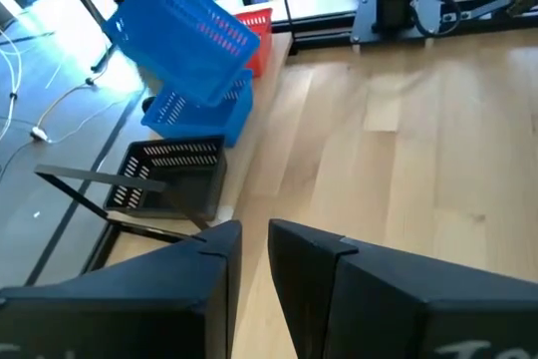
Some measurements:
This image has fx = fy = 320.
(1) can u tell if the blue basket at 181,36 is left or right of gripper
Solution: Left.
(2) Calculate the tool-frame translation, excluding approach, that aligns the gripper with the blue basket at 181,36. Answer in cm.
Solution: You'd move 6.3 cm to the left and 9.0 cm up.
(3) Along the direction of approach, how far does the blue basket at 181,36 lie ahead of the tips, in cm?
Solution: 35.1 cm ahead.
